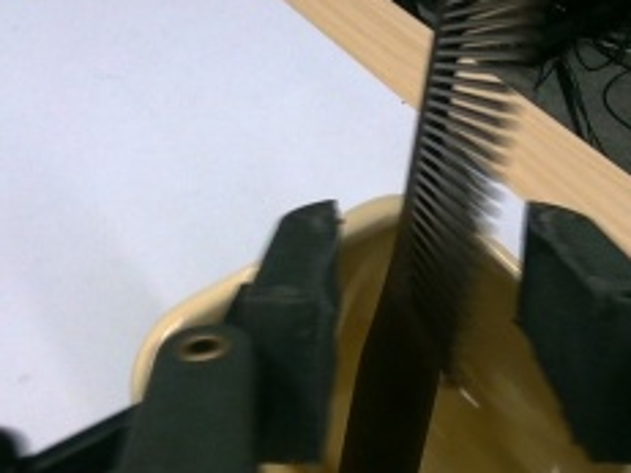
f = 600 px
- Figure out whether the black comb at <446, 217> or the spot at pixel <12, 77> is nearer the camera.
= black comb at <446, 217>
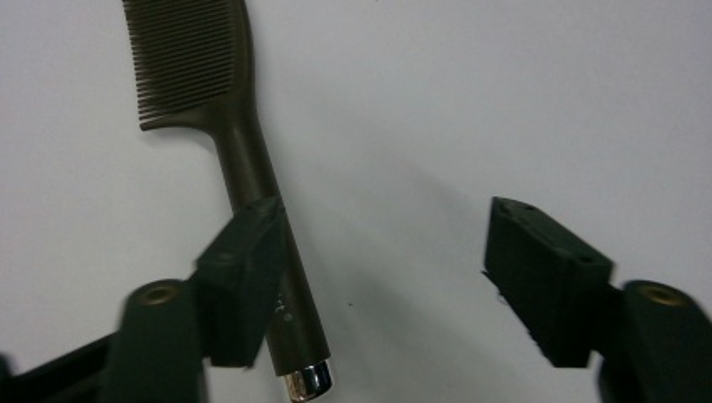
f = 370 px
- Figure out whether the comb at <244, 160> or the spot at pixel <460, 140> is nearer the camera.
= comb at <244, 160>
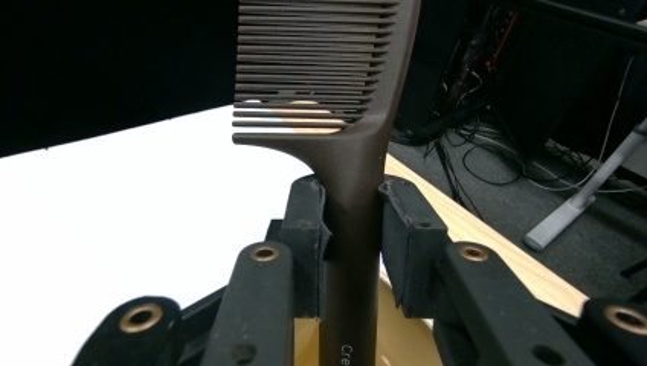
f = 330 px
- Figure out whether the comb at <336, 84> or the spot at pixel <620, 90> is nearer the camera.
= comb at <336, 84>
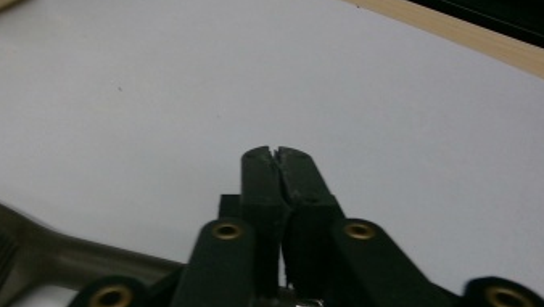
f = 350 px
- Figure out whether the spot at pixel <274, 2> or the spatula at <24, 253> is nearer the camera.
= spatula at <24, 253>
